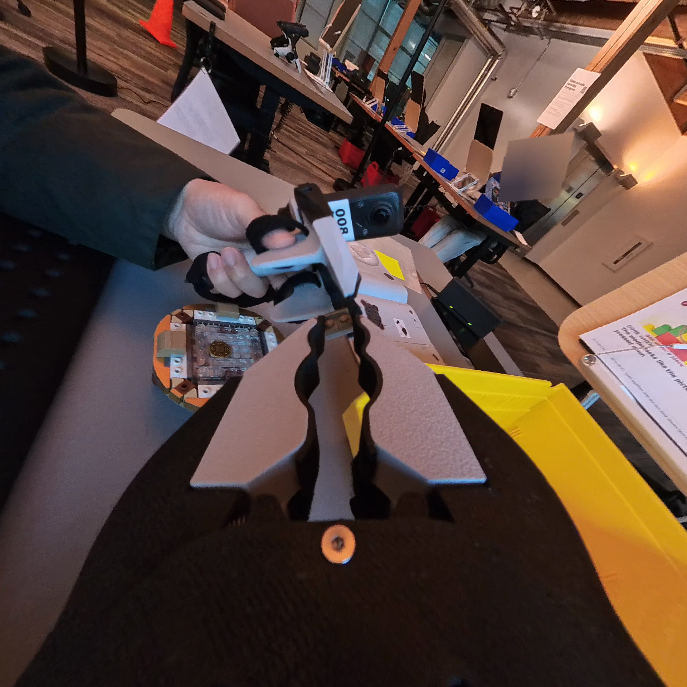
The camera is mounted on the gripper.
Out of the grey table seen at [74, 409] and the dark sleeve seen at [74, 167], closest to the camera is the grey table.
Pixel [1, 359] is more remote from the camera than pixel [306, 631] by 13 cm.
The distance between the lens and pixel [377, 314] is 44 cm.
Pixel [158, 131] appears at a camera distance of 49 cm.
